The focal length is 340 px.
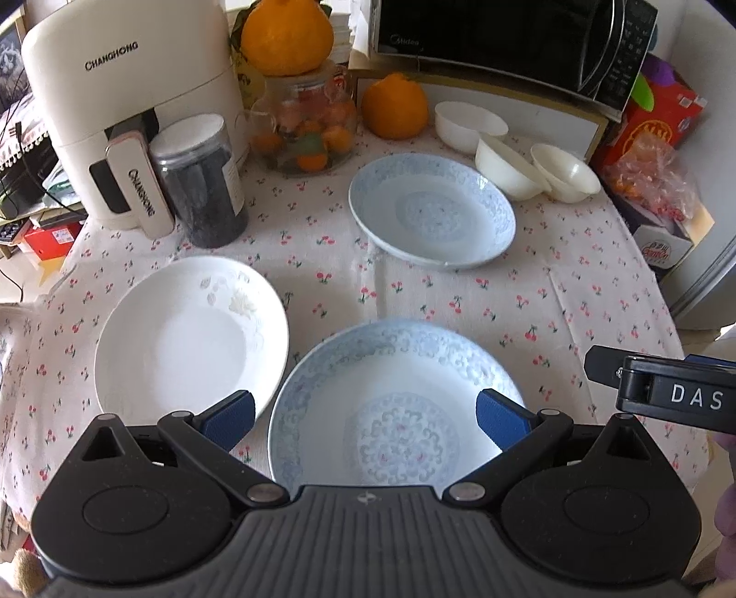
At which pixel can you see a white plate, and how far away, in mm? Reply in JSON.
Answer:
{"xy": [183, 335], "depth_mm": 257}

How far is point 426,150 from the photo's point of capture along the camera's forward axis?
1.385 feet

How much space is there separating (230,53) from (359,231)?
24.6cm

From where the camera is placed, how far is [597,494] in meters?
0.05

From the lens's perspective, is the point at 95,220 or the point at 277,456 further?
the point at 95,220

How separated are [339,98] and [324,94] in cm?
2.4

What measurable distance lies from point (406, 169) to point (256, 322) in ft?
0.80

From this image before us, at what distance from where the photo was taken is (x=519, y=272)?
0.32 metres

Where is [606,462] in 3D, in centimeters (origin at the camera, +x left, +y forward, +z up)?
(-5.6, 6.0, -3.5)

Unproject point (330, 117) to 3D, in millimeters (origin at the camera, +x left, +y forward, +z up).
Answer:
(41, 349, 225)

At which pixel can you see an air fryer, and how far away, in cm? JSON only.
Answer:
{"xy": [115, 101], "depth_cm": 19.6}

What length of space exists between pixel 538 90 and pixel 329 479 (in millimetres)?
643

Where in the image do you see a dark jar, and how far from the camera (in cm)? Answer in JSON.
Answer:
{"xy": [198, 180], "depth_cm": 24.7}

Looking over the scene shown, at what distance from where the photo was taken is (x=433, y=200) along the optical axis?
1.169 ft

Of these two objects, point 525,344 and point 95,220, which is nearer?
point 525,344

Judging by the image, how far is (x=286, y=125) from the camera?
32.8 centimetres

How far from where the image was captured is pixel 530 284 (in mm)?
313

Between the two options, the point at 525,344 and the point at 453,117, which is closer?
the point at 525,344

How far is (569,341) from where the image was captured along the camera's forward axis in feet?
0.92

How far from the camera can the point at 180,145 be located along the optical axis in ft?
0.73
